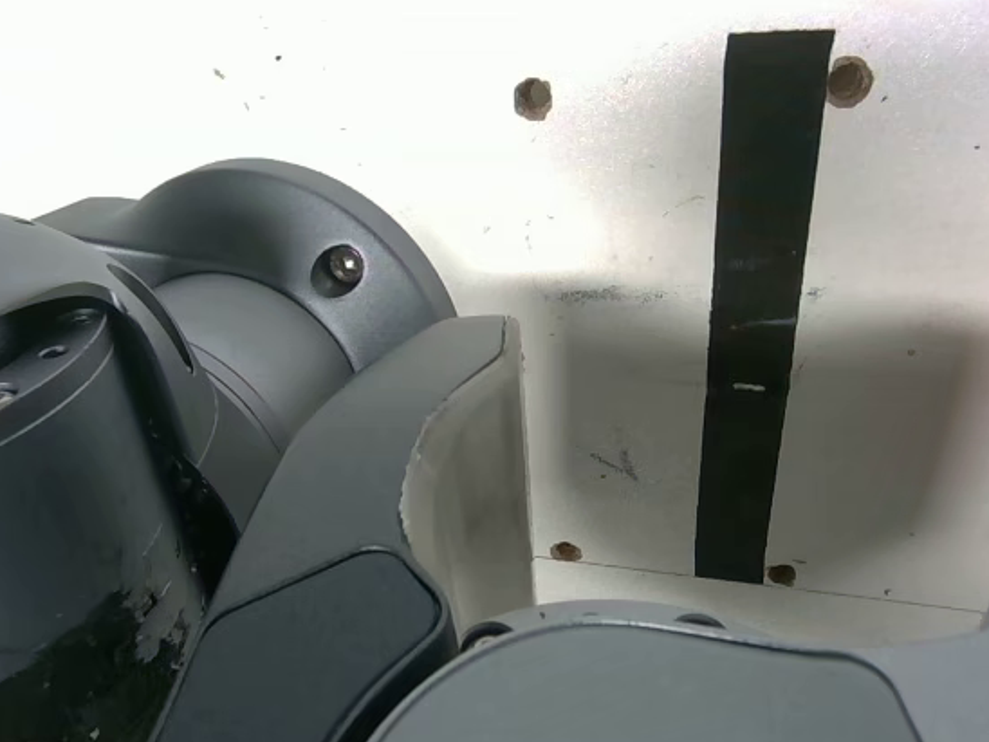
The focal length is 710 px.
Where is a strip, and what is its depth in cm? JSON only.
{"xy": [776, 71], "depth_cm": 14.1}
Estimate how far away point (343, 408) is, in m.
0.10
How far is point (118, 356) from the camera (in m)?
0.11
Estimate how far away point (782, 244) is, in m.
0.16
